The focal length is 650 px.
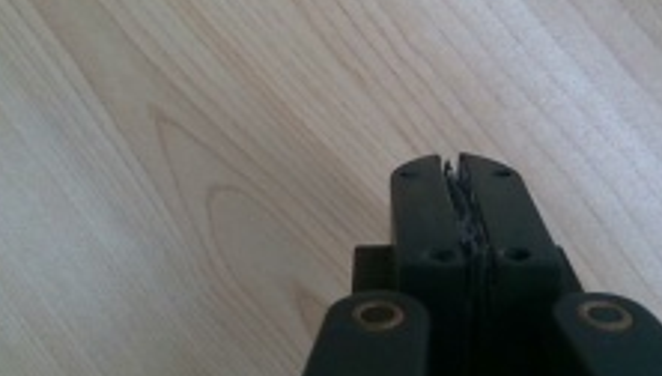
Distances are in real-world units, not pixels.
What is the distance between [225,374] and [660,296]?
136 mm

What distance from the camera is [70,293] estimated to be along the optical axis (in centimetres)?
21.8

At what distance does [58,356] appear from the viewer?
0.219 meters

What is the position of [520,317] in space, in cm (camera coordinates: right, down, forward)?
(2.4, 1.6, 7.9)

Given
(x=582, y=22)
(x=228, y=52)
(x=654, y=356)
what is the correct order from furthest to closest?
(x=228, y=52), (x=582, y=22), (x=654, y=356)

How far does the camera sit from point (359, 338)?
2.72 inches

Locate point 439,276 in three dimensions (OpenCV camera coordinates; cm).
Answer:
(1.4, 1.1, 8.0)

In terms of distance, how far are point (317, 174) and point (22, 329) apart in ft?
0.358

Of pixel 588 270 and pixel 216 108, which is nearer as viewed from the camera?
pixel 588 270

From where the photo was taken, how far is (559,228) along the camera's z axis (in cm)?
19.0

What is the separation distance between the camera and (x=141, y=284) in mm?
214

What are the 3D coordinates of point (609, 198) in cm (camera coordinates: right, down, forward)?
(8.4, 0.3, 18.7)

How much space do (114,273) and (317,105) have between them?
8.4 cm

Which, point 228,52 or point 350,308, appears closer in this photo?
point 350,308

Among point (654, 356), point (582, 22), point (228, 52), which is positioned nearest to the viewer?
point (654, 356)

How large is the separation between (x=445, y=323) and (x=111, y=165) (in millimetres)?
160

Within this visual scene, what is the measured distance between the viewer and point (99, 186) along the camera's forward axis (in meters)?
0.216

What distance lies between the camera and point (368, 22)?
0.200 meters

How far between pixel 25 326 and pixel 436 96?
152 millimetres

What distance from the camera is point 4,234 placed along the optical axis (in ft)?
0.728

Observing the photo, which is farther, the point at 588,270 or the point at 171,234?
the point at 171,234

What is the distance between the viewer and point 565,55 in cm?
18.9

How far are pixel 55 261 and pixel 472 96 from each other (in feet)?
0.470
